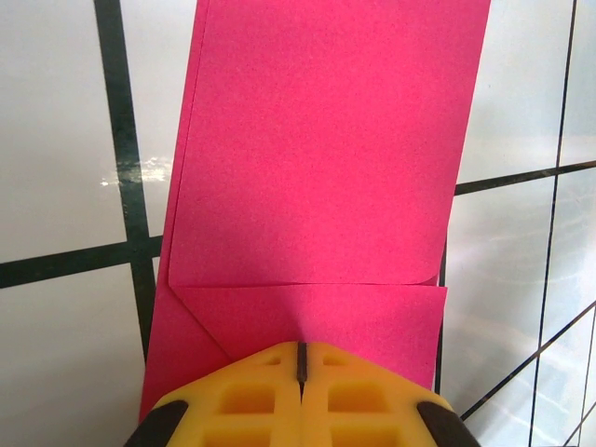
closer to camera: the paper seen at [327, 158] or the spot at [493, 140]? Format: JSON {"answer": "paper seen at [327, 158]"}
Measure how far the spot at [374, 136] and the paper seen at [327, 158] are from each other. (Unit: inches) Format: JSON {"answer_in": 0.7}
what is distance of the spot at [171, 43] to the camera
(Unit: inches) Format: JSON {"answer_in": 2.6}
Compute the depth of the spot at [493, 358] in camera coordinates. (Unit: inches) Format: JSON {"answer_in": 6.6}
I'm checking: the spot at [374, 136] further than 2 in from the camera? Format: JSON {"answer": true}
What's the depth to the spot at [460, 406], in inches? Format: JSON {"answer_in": 6.1}
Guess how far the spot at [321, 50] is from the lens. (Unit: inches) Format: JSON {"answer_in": 3.4}
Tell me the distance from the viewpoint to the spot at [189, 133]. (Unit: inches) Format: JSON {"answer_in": 2.8}
